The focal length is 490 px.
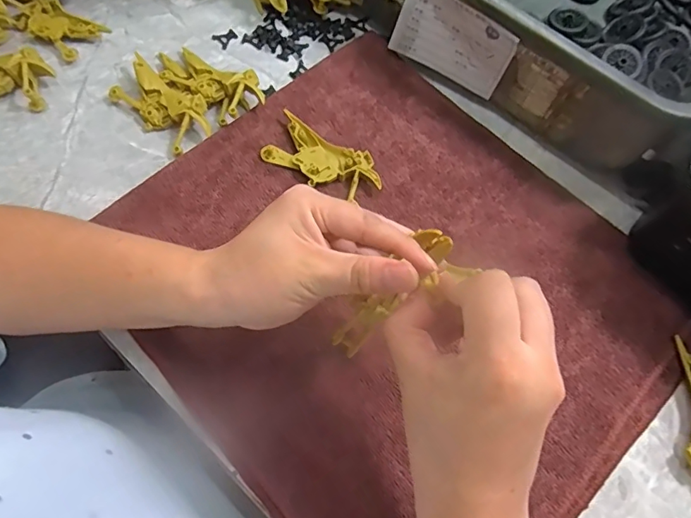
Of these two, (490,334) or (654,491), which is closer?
(490,334)

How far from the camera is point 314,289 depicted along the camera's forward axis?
25.7 cm

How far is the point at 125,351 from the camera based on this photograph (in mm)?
346

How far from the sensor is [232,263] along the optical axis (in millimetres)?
257

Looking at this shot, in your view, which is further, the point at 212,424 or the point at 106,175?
the point at 106,175

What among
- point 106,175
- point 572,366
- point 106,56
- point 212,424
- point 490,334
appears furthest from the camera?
point 106,56

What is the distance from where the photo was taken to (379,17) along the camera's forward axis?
0.50 meters

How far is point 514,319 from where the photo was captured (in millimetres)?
203

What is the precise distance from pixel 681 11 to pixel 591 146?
0.809ft

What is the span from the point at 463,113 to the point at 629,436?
0.29 meters

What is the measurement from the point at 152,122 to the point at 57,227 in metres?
0.16

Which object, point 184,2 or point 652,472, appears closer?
point 652,472

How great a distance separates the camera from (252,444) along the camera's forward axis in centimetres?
32.7

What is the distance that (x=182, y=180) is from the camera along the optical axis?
1.304ft

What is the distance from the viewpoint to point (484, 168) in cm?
42.9

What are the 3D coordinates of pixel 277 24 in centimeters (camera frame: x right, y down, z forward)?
(-6.8, -23.5, 48.9)

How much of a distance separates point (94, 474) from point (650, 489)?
350 millimetres

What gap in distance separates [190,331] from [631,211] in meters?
0.38

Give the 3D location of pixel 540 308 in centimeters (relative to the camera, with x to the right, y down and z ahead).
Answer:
(8.5, 2.2, 22.0)

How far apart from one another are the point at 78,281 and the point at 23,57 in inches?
10.72

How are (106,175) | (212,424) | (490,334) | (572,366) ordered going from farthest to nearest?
(106,175), (572,366), (212,424), (490,334)

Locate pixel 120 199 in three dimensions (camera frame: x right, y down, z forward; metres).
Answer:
(-0.184, -0.049, 0.392)

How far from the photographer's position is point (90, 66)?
17.82 inches
